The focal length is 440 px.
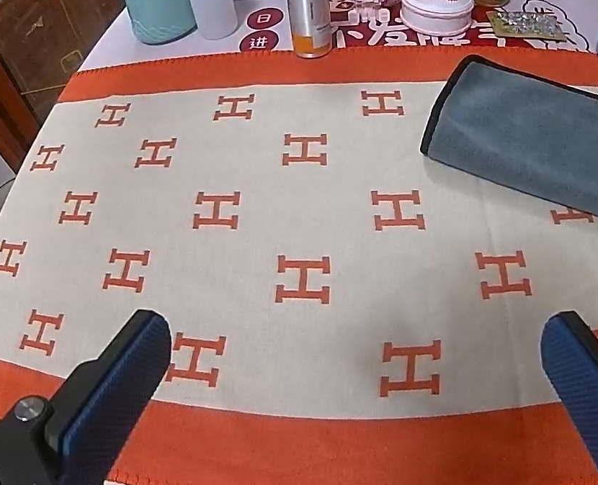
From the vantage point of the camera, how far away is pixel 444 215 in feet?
1.30

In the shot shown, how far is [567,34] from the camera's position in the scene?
522 mm

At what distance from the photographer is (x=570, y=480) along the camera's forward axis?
0.26 metres

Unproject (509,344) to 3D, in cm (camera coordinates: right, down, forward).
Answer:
(16.8, 8.7, 32.6)

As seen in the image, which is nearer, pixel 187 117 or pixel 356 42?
pixel 187 117

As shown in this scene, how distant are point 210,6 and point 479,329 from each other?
0.54 meters

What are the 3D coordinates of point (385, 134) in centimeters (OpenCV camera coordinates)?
(9.1, -11.5, 45.8)

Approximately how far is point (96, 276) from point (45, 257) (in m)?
0.08

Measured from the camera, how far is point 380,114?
475 mm

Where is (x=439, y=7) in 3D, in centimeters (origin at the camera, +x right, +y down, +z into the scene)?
(18.4, -31.3, 51.2)

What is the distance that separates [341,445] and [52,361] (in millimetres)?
277

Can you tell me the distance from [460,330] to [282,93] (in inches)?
13.39

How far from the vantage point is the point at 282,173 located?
44.8 cm

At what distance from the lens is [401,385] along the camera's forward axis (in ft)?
1.07

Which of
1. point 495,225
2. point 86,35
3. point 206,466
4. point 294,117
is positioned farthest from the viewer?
point 86,35

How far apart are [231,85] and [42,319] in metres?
0.36

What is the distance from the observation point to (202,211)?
1.431ft

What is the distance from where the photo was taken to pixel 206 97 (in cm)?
52.9

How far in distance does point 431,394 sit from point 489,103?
32.1 centimetres

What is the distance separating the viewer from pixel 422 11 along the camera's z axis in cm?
52.2

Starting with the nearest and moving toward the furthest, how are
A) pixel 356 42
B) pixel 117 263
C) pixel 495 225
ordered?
pixel 495 225
pixel 117 263
pixel 356 42

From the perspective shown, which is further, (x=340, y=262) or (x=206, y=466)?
(x=340, y=262)

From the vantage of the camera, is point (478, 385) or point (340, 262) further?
point (340, 262)
